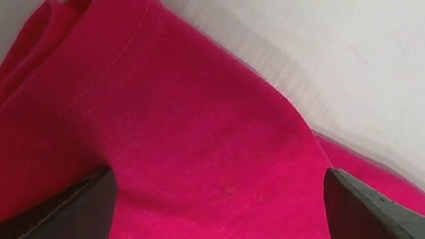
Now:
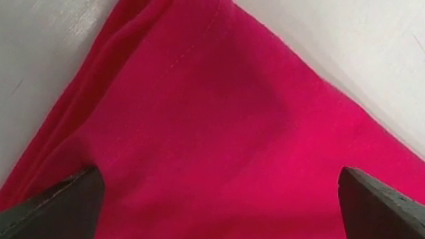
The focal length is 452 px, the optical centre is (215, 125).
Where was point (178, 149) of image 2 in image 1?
hidden
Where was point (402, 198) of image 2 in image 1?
on the gripper
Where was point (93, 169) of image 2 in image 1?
on the gripper
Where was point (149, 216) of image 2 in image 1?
out of view
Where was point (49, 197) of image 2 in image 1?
on the gripper
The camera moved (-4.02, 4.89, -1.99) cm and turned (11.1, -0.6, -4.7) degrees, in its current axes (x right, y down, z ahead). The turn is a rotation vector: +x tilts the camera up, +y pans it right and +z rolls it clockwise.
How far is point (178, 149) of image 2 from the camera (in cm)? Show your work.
In image 1: hidden, so can't triangulate
Depth ≈ 15.3 cm
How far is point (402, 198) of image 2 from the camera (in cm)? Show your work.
In image 1: it moves with the camera, so can't triangulate
Depth ≈ 11.3 cm
